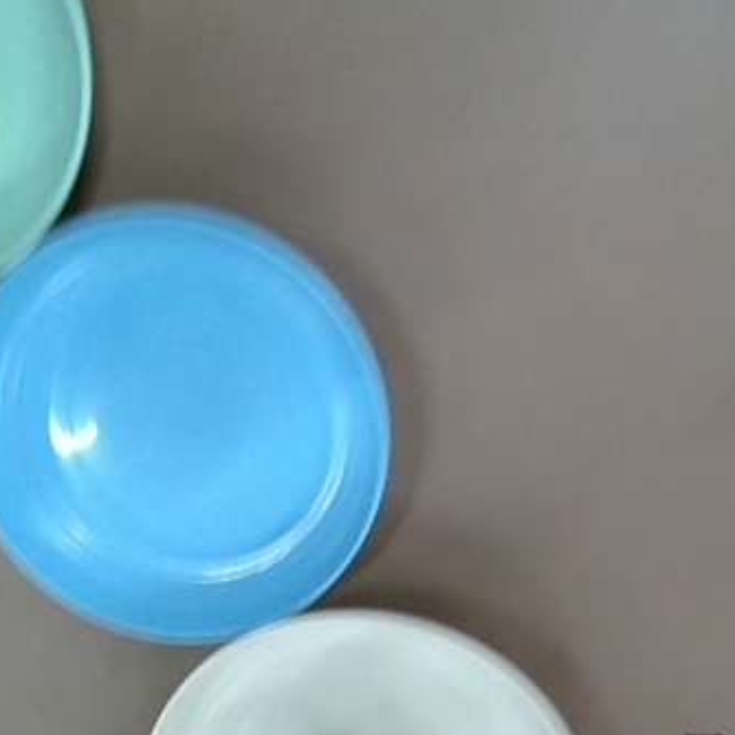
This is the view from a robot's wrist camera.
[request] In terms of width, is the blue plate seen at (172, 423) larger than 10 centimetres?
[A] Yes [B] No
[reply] [A]
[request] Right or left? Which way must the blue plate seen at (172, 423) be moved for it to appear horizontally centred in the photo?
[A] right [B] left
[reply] [A]
